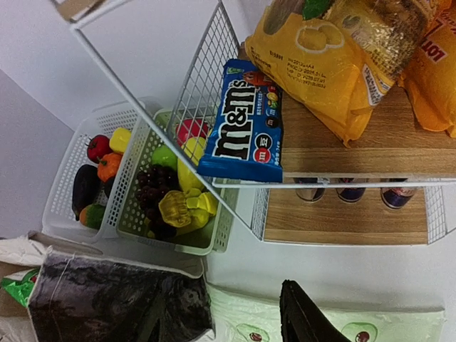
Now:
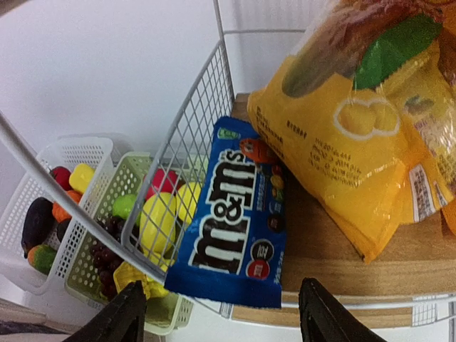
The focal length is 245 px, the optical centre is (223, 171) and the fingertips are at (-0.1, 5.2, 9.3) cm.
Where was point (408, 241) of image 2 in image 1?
[383, 133]
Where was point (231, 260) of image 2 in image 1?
[242, 149]
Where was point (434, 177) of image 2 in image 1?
[373, 69]
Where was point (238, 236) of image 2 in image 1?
[245, 133]
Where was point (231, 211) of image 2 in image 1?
[239, 117]
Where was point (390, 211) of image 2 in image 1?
[351, 100]
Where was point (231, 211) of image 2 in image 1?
[239, 118]
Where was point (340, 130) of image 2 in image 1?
[302, 49]
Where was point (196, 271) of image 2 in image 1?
[218, 160]
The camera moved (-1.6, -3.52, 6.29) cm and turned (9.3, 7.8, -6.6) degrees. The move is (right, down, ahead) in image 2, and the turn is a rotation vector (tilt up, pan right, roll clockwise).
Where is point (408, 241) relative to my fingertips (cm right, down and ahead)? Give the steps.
Same point in image 1: (383, 133)
Lens distortion: too large to triangulate
Estimated depth ~ 12.8 cm
Right of the camera ~ 12.5 cm
Down from the camera ~ 4.8 cm
From the fingertips = (right, down, depth) - fingertips = (12.5, 4.8, 12.8) - (-0.1, 5.2, 9.3) = (12.6, -0.4, 3.5) cm
Between the fingers? no
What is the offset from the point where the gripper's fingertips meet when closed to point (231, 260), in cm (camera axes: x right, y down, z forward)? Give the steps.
Same point in image 1: (242, 149)
Lens distortion: small
Corrected for the turn = (242, 149) rotated by (-9.3, -7.8, 6.6) degrees = (209, 189)
Parallax in y = 189 - 260 = -71 px
Pixels from centre = 189 - 171 = 18 px
Depth = (focal length * move down - pixels from centre * move ahead) / parallax = (245 * (-3.52) - 18 * 6.29) / (-71) = (-862.4 - 113.22) / (-71) = -975.62 / (-71) = 13.7 cm
Right of the camera ~ 0.5 cm
Down from the camera ~ 5.2 cm
From the fingertips = (right, down, depth) - fingertips = (0.5, 5.2, 13.7) - (-0.1, 5.2, 9.3) = (0.6, 0.0, 4.4) cm
Between the fingers? no
